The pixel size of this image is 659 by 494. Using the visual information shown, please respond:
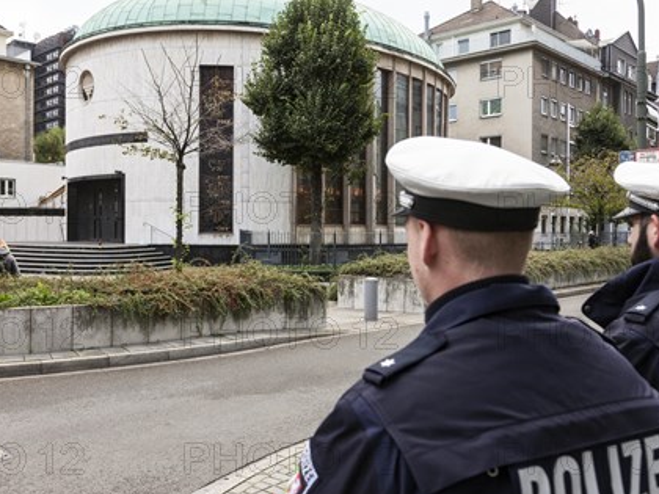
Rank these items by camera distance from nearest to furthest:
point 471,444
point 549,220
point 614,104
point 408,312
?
point 471,444
point 408,312
point 549,220
point 614,104

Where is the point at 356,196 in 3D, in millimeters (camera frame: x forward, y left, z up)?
(30595, -1279, 2334)

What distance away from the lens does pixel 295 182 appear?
1136 inches

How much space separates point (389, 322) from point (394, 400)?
535 inches

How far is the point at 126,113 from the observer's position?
28.3 m

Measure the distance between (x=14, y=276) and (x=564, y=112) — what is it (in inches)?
1930

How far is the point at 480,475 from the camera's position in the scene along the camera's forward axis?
4.03 ft

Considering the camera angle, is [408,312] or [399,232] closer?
[408,312]

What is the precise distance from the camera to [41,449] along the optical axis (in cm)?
595

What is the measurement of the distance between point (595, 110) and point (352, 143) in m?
31.1

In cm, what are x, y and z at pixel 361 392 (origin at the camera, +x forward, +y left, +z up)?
(135, -7, -30)

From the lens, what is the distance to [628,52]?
63177mm

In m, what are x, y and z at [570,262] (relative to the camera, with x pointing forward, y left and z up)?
(22.12, -8.13, -0.53)

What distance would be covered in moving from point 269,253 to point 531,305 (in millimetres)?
25385

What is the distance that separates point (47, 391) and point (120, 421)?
1.78 m

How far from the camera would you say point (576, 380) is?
1.41m

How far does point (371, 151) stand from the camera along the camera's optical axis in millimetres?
31037

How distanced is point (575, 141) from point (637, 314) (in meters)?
53.2

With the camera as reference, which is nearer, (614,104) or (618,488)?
(618,488)

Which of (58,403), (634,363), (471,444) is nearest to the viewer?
(471,444)

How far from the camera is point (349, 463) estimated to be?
50.1 inches

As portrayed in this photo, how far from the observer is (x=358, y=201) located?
3064 cm

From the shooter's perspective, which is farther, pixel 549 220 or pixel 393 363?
pixel 549 220
